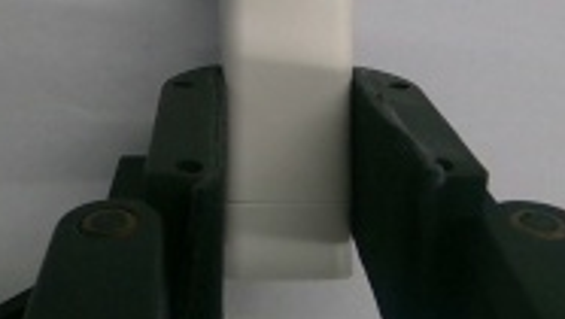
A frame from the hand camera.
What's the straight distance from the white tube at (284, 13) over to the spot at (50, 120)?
Estimated: 1.7 inches.
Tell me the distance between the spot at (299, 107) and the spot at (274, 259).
About 0.9 inches apart.
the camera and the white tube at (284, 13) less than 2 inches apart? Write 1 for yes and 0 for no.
0
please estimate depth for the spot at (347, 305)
Close to 5.4 inches.
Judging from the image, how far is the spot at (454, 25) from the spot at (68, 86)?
approx 3.3 inches
